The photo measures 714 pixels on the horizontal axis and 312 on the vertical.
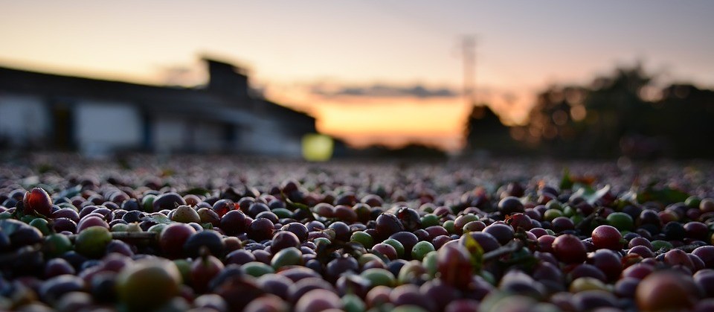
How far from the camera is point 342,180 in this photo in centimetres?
895

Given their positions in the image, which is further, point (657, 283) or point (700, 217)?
point (700, 217)

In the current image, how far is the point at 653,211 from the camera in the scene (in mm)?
4090

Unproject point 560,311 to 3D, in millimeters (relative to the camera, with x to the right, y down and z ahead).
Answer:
(600, 458, 1555)

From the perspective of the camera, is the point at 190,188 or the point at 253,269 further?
the point at 190,188

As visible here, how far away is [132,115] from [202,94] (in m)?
5.68

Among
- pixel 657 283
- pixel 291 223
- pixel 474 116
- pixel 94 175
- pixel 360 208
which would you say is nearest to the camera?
pixel 657 283

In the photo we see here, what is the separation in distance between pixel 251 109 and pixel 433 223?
3367cm

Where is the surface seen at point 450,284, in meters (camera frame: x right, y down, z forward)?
(0.34, 0.46, 1.90)

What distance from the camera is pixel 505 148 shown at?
41250 millimetres

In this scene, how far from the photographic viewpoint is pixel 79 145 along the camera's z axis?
25141mm

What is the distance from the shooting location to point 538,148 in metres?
42.0

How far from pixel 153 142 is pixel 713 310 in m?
30.3

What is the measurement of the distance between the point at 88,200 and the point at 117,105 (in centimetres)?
2612

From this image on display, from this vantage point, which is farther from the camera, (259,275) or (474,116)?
(474,116)

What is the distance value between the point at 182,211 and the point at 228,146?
31.5 m

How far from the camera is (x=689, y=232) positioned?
12.4 feet

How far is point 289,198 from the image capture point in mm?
4746

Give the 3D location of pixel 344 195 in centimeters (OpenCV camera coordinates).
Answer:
(-11, 35, 472)

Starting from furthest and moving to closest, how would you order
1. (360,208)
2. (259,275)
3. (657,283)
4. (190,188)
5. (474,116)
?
(474,116)
(190,188)
(360,208)
(259,275)
(657,283)

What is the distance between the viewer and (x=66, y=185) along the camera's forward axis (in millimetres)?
5730

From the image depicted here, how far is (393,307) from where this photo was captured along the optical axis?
5.64ft

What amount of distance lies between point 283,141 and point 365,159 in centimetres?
1120
